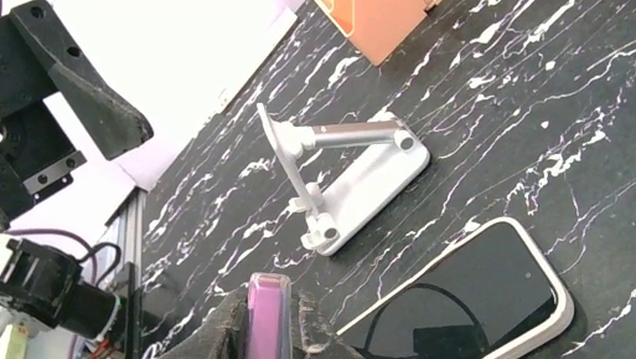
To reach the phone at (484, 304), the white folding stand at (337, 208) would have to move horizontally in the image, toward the right.
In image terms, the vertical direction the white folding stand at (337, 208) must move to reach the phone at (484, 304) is down.
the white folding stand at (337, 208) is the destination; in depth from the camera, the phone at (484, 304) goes farther
